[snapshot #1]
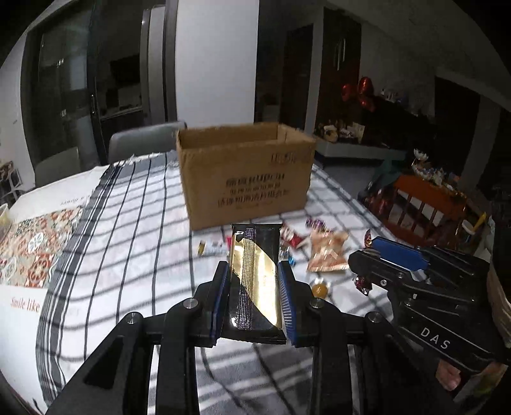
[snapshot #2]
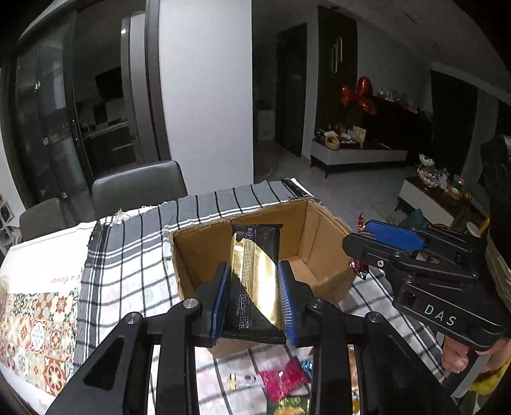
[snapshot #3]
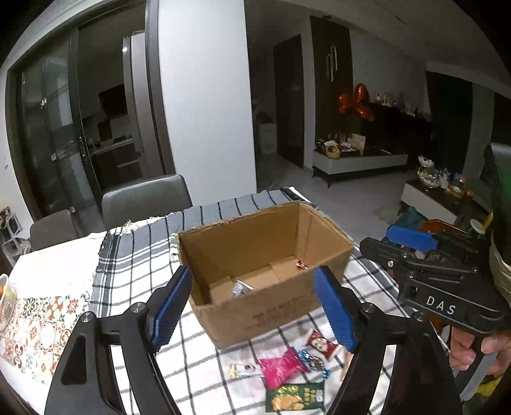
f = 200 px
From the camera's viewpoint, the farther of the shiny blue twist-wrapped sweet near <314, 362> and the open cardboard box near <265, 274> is the open cardboard box.
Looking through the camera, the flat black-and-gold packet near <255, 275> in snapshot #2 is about 0.12 m away.
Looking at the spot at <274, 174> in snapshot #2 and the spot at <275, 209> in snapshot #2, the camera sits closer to the spot at <275, 209> in snapshot #2.
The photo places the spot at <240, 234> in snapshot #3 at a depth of 0.34 m.
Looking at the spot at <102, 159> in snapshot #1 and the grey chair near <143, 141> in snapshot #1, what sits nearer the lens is the grey chair near <143, 141> in snapshot #1.
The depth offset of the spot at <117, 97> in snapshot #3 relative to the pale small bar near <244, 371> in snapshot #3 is 2.03 m.
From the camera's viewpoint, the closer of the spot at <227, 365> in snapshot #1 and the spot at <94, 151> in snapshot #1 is the spot at <227, 365> in snapshot #1.
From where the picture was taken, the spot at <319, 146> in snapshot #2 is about 2.21 m away.
